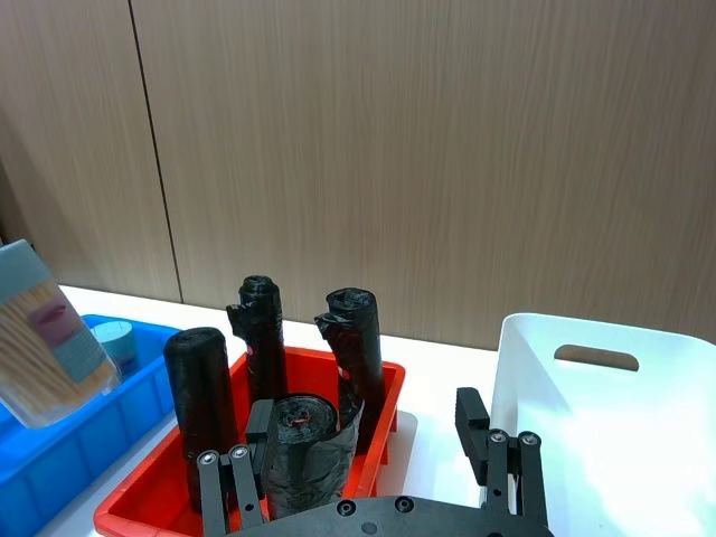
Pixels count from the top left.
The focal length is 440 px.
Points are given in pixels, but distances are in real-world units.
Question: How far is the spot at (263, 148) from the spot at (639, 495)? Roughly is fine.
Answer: ~58 cm

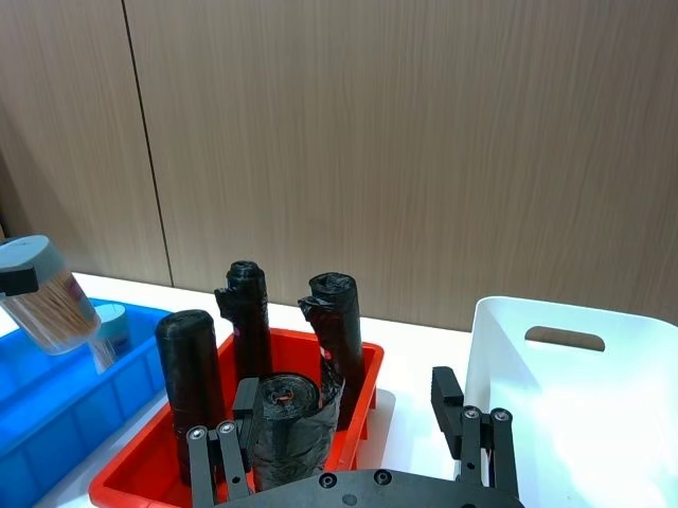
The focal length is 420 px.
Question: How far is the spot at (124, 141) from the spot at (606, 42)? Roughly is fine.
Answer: ~68 cm

